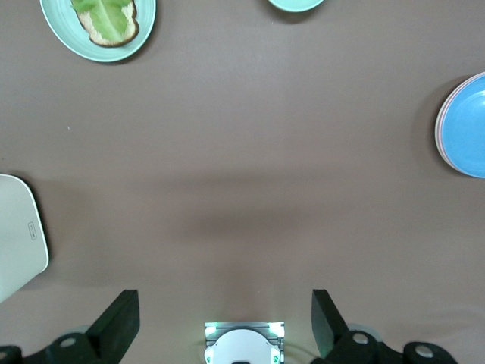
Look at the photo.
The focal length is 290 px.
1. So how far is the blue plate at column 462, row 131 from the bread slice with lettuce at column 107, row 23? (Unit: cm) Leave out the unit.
68.8
